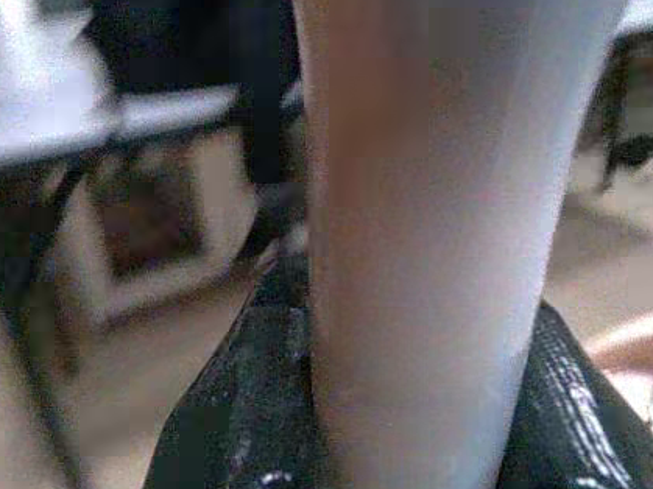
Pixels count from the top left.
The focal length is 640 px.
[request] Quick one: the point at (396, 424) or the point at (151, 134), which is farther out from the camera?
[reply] The point at (151, 134).
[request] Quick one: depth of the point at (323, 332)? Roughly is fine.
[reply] 6 cm.
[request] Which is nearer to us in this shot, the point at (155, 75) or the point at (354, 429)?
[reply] The point at (354, 429).
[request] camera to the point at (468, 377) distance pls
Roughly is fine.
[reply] 6 cm.
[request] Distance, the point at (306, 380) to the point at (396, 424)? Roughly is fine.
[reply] 1 cm.
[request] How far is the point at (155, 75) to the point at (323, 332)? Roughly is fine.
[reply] 51 cm.
